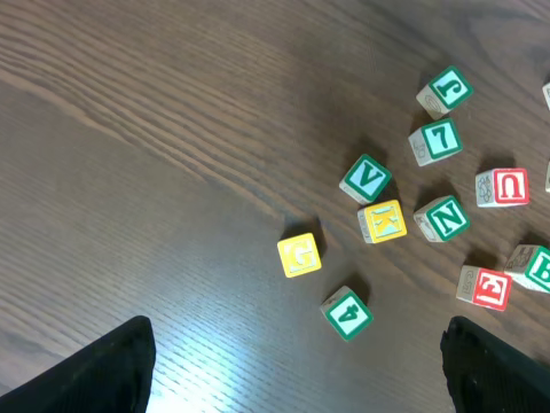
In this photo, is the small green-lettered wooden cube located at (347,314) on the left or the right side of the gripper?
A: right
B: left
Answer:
A
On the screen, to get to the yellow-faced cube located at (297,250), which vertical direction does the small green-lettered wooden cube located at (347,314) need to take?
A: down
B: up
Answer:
B
